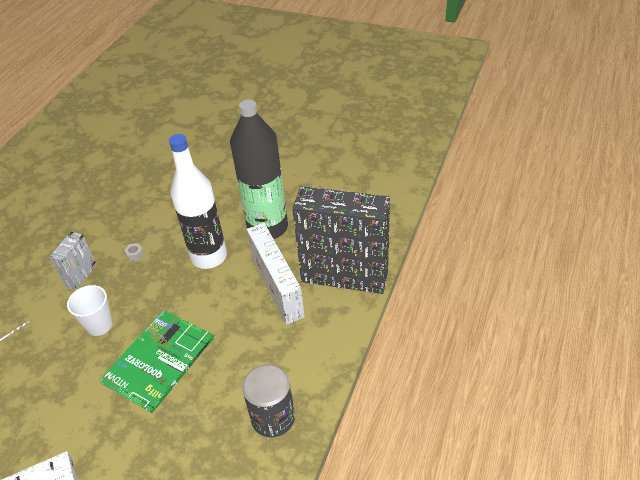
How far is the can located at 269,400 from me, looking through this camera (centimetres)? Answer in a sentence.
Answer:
From where the picture was taken, the can located at 269,400 is about 101.1 cm away.
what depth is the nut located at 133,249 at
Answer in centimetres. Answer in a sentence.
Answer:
Relative to the camera, the nut located at 133,249 sits at a depth of 138.4 cm.
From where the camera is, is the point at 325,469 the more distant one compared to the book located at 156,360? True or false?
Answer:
True
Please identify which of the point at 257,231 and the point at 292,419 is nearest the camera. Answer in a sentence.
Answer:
The point at 257,231 and the point at 292,419 differ in depth, and the closer of them is the point at 292,419.
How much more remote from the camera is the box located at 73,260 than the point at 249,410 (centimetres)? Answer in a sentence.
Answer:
Seen from the camera, the box located at 73,260 lies further off than the point at 249,410 by about 24.7 cm.
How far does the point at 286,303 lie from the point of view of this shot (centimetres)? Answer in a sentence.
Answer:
Relative to the camera, the point at 286,303 sits at a depth of 119.6 cm.
